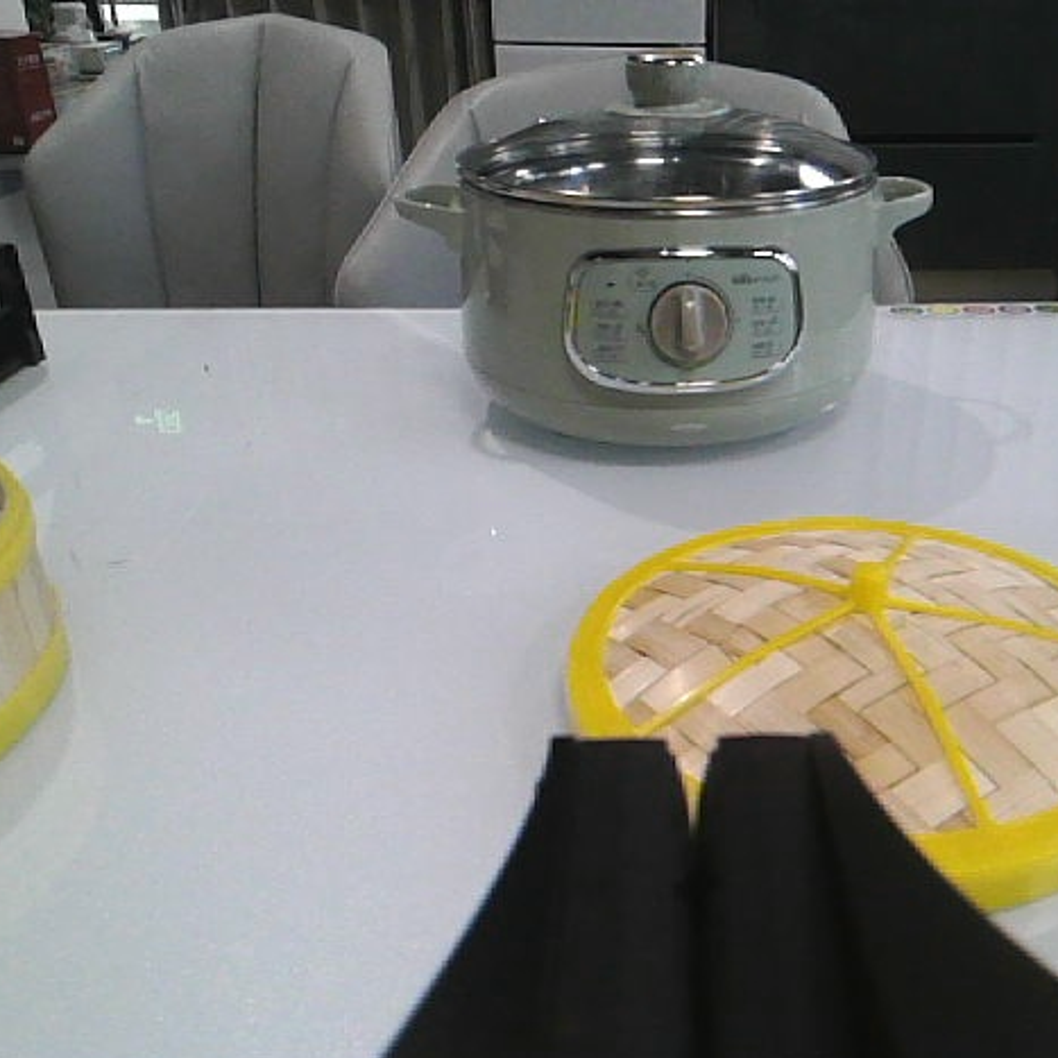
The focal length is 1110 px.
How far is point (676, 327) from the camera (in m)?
0.555
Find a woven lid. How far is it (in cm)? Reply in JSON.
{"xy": [993, 696], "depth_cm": 37.3}
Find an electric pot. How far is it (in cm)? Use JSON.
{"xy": [667, 250], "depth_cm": 54.9}
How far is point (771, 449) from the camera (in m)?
0.636
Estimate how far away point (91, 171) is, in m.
1.388
